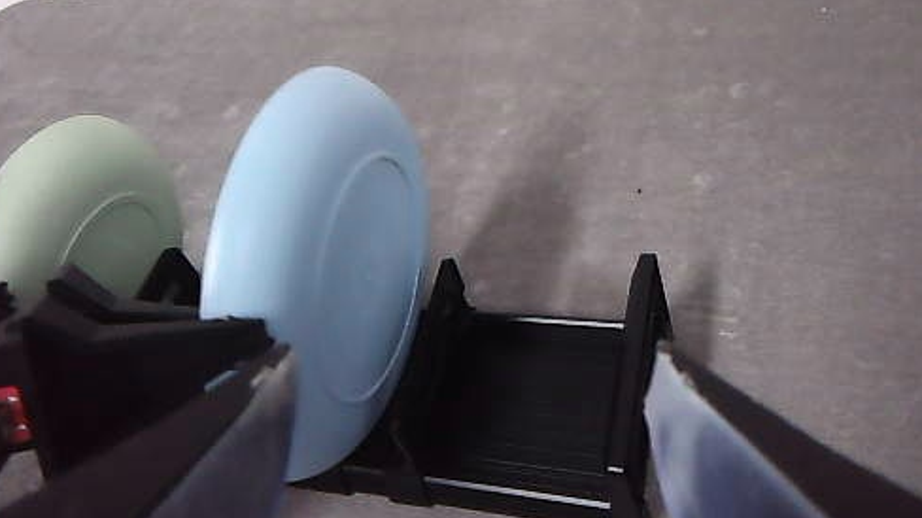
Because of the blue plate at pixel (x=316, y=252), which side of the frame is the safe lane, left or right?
Right.
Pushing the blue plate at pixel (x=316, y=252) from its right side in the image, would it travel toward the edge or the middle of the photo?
The edge.
